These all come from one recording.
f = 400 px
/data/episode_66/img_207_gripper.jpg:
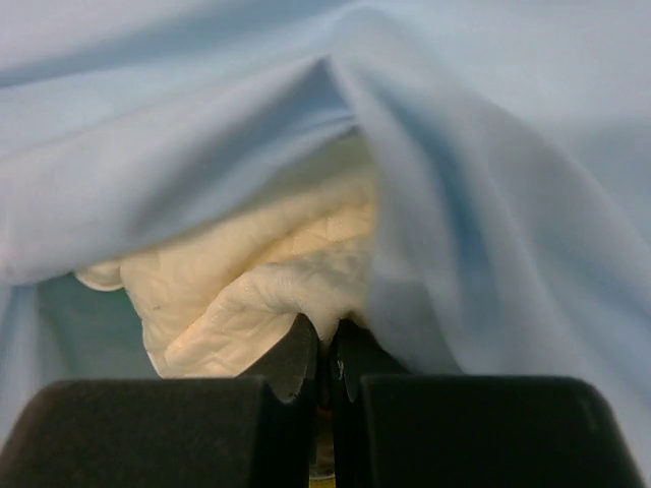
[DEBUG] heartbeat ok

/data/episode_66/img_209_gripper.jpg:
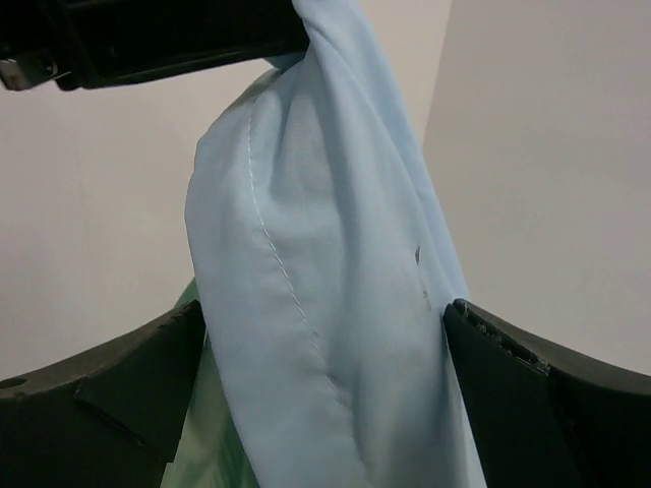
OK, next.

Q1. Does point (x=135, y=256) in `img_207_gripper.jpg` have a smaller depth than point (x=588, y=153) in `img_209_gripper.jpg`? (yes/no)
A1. Yes.

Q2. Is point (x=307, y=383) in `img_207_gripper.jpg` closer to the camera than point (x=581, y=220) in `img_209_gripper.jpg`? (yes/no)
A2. Yes.

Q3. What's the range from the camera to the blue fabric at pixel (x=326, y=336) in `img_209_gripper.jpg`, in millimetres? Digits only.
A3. 124

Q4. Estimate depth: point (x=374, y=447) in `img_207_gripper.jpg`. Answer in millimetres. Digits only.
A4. 32

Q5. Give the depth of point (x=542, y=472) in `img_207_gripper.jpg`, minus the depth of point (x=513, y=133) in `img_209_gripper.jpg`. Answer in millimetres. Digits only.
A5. -601

